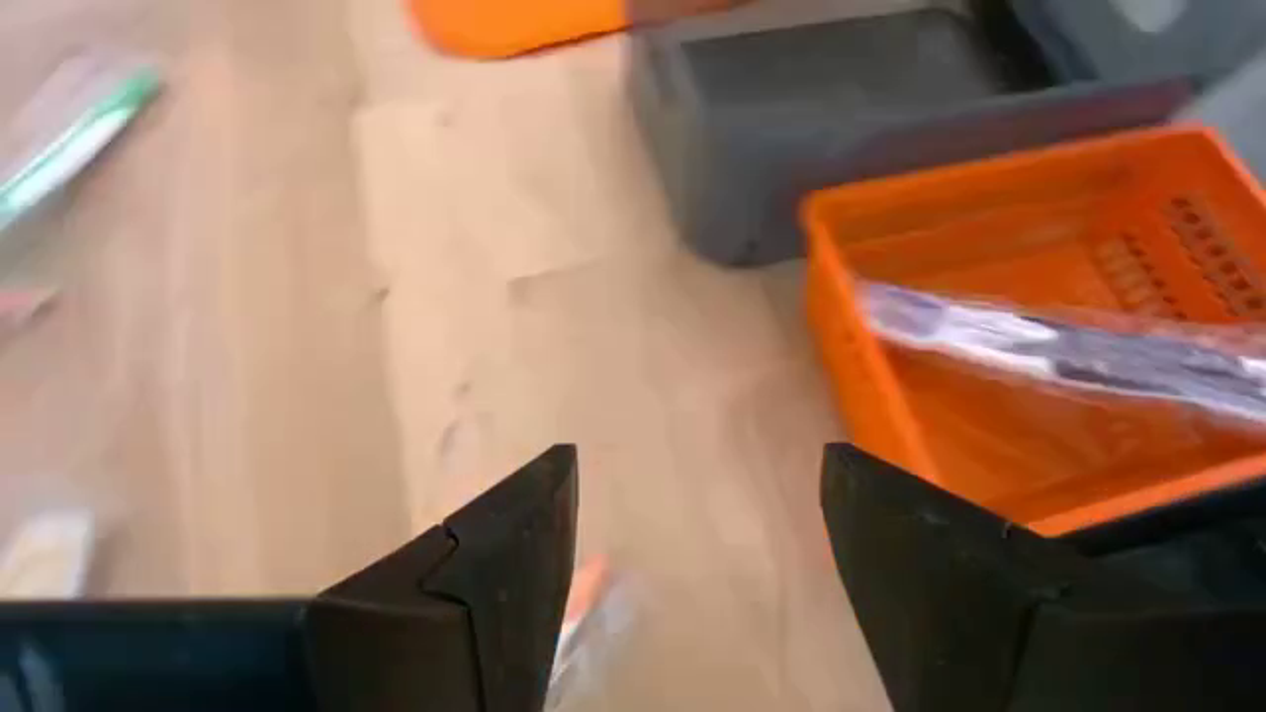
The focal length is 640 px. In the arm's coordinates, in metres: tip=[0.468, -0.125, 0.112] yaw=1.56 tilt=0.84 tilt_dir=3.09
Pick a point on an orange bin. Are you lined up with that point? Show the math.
Orange bin: pixel (1110, 224)
Spot straight below the gripper: (655, 571)
Offset right in the picture ≈ 0.177 m
Offset up in the picture ≈ 0.127 m
Picture right, in the arm's axes = (cos(yaw), sin(yaw)) = (cos(1.56), sin(1.56)) = (0.011, 1.000)
Picture up, in the arm's axes = (-sin(yaw), cos(yaw)) = (-1.000, 0.011)
Move = offset right * picture right + offset up * picture up = 0.177 * (0.011, 1.000) + 0.127 * (-1.000, 0.011) = (-0.125, 0.178) m
New position = tip + move = (0.468, -0.125) + (-0.125, 0.178) = (0.343, 0.053) m
Distance to move = sqrt((-0.125)^2 + 0.178^2) = 0.218 m
Lined up (within 0.02 m)? 0.218 >= 0.02, so no
